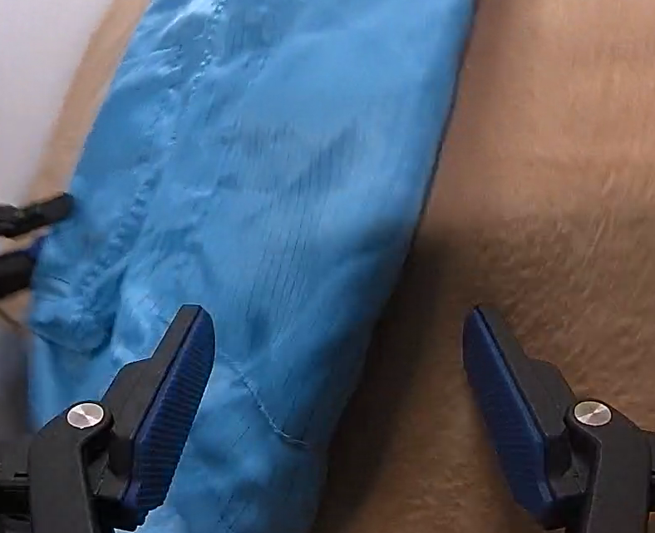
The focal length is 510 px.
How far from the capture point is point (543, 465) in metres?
0.073

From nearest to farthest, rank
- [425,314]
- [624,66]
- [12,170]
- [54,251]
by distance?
[624,66], [425,314], [54,251], [12,170]

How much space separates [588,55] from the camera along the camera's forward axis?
0.363ft

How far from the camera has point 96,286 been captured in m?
0.251

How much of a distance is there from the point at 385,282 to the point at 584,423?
0.070 meters

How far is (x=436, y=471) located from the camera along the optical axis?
0.392 ft

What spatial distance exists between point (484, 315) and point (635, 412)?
39 millimetres

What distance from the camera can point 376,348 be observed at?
14.4 centimetres

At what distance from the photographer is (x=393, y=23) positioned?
6.10 inches

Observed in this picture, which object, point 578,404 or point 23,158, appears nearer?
point 578,404

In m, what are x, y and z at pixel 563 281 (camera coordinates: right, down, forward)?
(0.052, 0.005, 0.106)

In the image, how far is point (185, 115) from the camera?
0.782ft

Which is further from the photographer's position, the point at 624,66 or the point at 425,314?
the point at 425,314

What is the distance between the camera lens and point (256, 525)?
0.437 ft

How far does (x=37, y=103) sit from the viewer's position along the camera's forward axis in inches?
19.69

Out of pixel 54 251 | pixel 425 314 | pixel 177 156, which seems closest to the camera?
pixel 425 314

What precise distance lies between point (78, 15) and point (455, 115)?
1.851 ft

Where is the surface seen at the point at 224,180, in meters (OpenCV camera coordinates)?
(-0.040, -0.032, 0.192)

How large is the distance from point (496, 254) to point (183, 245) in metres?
0.125

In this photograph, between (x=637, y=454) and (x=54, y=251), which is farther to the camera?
(x=54, y=251)

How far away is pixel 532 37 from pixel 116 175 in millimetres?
236

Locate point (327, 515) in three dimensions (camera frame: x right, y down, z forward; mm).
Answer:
(0, 73, 139)
